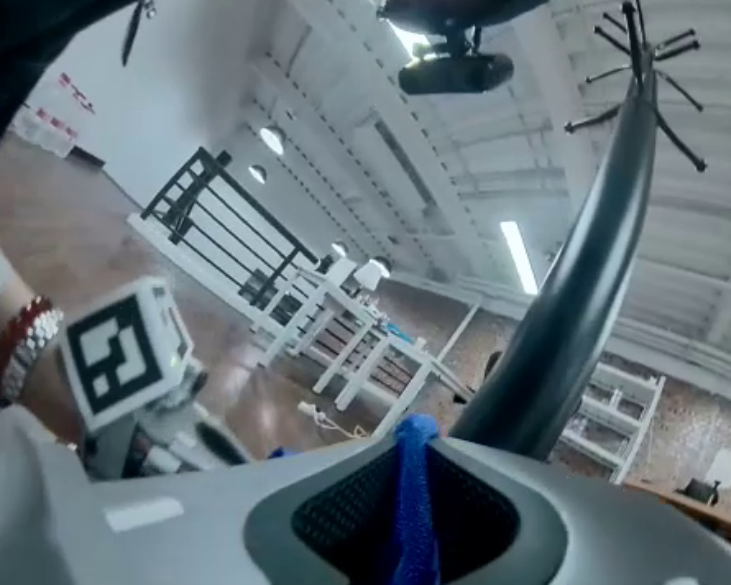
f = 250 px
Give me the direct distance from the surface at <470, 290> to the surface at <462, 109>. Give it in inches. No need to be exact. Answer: 118 inches
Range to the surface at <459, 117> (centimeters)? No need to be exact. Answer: 234 centimeters
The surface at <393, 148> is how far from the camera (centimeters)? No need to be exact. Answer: 320 centimeters
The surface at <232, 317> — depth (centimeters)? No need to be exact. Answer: 210 centimeters
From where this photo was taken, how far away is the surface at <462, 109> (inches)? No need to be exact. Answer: 87 inches
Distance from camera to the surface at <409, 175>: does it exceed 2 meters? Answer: Yes
